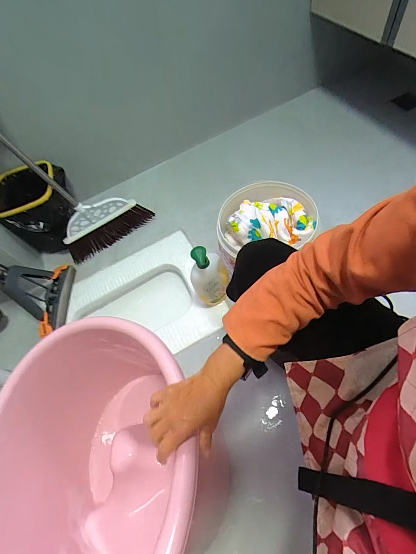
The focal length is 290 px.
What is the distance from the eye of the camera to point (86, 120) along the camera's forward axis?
0.952 meters

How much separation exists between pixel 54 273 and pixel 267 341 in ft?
3.151

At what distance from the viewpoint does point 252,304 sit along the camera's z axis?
390 mm

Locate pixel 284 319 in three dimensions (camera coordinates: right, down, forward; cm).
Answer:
(9.9, 5.5, 36.9)

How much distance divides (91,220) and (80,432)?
2.334 feet

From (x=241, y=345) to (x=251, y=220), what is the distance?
0.460 m

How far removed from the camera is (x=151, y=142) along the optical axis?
1205 millimetres

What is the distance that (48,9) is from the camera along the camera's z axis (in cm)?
52.5

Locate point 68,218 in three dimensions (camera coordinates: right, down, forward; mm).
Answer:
(-509, -214, 1042)

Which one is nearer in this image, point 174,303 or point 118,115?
point 118,115

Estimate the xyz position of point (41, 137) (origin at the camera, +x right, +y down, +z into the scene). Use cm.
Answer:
(-63.4, -53.4, 109.4)

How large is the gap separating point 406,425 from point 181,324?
0.756 metres

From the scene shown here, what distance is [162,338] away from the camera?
3.088 feet

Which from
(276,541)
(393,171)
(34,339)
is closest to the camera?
(276,541)

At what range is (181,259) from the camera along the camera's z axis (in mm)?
1104

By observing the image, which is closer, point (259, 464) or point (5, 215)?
point (259, 464)

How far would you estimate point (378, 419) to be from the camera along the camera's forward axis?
13.88 inches

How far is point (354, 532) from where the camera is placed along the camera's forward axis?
0.343 meters

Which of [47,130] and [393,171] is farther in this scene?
[393,171]

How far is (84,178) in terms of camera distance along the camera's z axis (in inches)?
53.38

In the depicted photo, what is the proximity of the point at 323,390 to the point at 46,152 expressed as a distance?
129.5 cm

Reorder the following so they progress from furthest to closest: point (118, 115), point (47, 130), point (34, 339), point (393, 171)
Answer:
point (393, 171), point (34, 339), point (47, 130), point (118, 115)

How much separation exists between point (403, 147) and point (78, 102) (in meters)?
1.411
